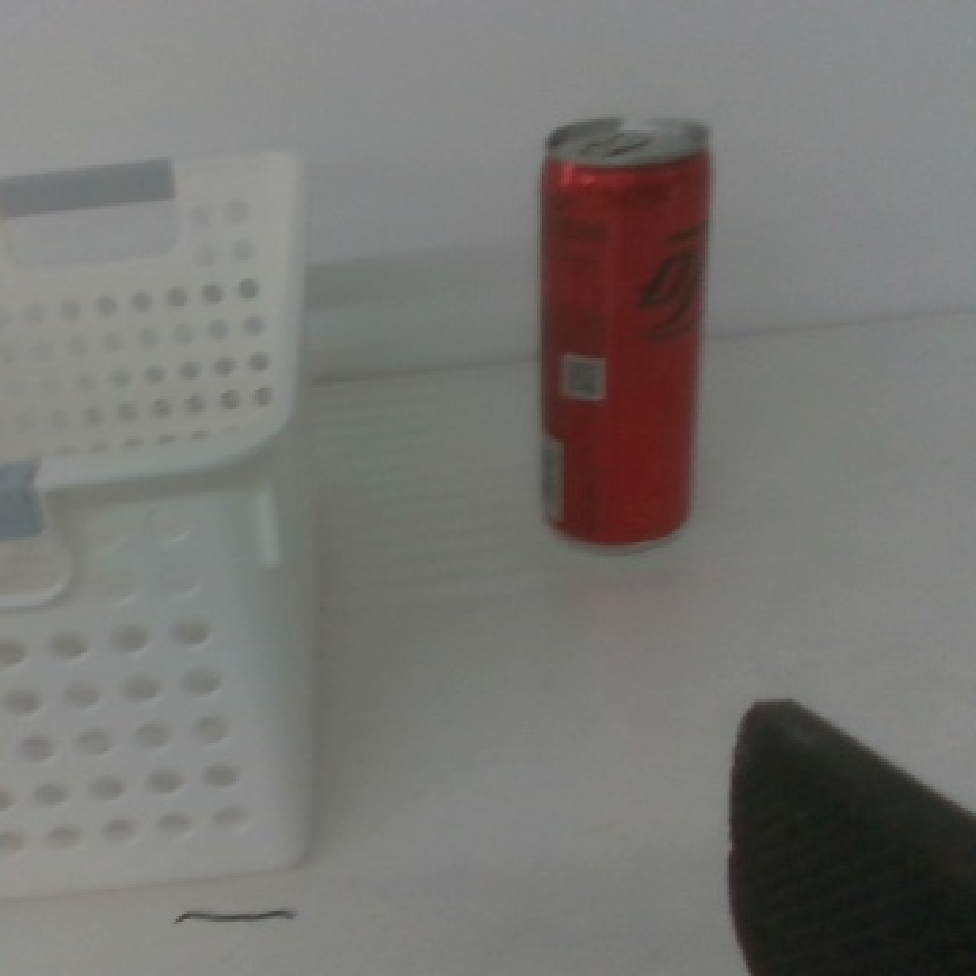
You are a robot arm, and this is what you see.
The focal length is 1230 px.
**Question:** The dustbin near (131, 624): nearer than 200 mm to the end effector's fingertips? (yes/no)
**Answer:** Yes.

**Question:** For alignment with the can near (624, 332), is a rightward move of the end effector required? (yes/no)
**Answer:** Yes.

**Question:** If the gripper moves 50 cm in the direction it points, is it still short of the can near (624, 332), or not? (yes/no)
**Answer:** No.

